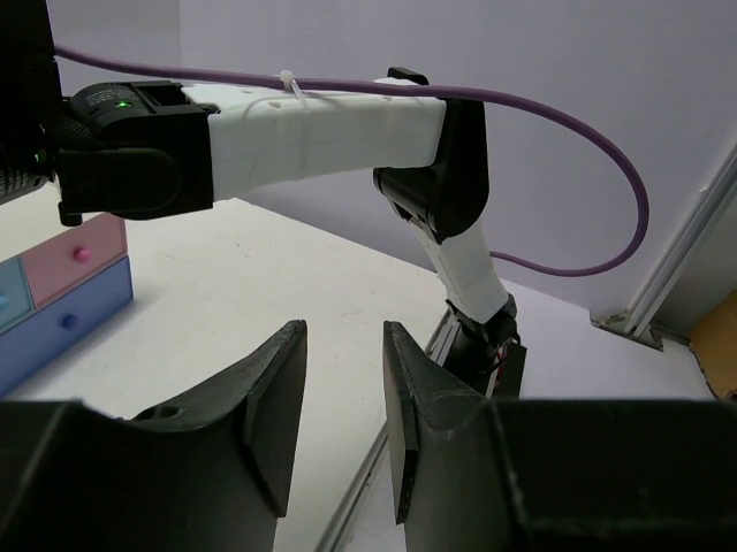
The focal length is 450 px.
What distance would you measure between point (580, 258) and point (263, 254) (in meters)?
0.591

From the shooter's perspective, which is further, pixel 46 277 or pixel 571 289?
pixel 571 289

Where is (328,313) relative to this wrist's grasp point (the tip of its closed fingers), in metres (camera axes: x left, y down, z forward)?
(0.045, 0.037, 0.587)

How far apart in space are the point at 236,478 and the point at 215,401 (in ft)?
0.064

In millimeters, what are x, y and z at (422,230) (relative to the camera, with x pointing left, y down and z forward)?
(-59, -48, 432)

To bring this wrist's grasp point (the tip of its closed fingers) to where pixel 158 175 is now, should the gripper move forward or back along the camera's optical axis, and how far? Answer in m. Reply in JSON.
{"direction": "forward", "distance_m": 0.077}

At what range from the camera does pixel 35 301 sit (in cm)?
51.1

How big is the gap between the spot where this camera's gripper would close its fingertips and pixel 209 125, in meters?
0.155

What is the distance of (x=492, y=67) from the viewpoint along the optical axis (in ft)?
2.459

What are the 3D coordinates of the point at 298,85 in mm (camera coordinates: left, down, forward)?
(39, -126, 290)

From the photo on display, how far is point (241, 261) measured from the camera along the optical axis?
0.813m

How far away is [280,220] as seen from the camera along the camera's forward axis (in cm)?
97.2

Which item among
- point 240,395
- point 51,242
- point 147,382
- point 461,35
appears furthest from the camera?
point 461,35

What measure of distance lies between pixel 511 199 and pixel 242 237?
51.8cm

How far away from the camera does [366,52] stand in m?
0.821

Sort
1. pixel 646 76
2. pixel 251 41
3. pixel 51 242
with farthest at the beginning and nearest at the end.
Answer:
1. pixel 251 41
2. pixel 646 76
3. pixel 51 242

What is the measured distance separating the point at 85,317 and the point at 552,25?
80.1 cm

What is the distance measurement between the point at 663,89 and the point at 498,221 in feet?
1.063

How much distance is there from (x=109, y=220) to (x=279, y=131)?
42.0 cm

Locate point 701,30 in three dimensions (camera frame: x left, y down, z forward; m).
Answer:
(-0.474, -0.346, 0.621)

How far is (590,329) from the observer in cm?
82.9

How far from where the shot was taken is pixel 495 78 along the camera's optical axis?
75.5 cm

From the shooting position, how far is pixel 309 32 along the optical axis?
0.848 meters

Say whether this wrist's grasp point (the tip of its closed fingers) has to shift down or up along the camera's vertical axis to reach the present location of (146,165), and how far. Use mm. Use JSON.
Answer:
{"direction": "up", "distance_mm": 73}

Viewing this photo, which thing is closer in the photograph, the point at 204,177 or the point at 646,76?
the point at 204,177

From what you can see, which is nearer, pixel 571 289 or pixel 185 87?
pixel 185 87

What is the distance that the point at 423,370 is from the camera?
9.8cm
